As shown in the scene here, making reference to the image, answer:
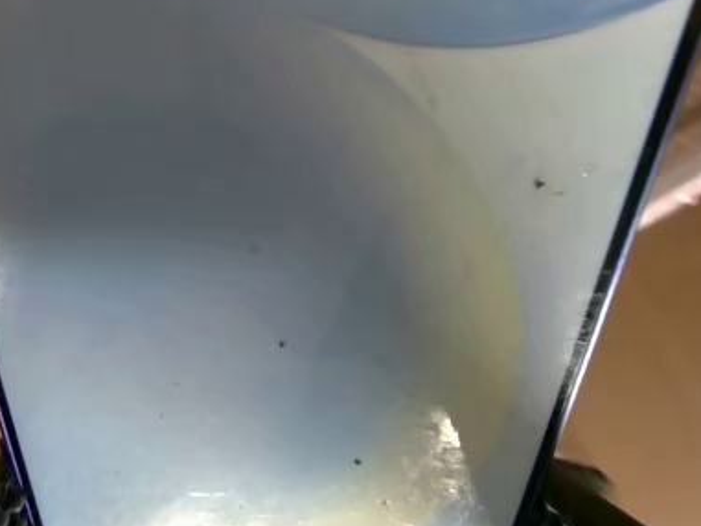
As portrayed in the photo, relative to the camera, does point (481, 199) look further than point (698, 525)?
No

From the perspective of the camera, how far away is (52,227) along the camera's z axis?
0.063 m

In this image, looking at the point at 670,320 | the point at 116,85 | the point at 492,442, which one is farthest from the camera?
the point at 670,320

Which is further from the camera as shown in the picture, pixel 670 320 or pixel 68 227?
pixel 670 320

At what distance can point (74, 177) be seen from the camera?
0.199ft

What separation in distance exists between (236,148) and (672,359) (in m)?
0.946

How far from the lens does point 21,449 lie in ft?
0.239

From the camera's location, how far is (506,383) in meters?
0.077

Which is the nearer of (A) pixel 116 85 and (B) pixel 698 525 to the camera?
(A) pixel 116 85

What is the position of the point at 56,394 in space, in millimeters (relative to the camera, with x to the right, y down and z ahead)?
(-37, 16, 71)

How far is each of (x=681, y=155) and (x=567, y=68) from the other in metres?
0.477

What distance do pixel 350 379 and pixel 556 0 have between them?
0.154ft

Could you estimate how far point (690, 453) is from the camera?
0.881m

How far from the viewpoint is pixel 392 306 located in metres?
0.071

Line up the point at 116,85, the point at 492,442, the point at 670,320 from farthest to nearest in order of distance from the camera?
the point at 670,320, the point at 492,442, the point at 116,85

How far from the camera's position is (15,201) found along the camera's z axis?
0.061 m

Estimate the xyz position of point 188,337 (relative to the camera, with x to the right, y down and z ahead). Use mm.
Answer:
(-20, 9, 71)

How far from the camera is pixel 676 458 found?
0.892 metres

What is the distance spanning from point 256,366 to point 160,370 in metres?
0.012

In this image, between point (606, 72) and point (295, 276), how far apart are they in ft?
0.128

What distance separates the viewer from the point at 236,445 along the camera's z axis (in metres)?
0.079

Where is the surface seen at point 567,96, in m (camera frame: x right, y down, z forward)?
(0.022, -0.017, 0.065)

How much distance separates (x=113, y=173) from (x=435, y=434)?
51 millimetres
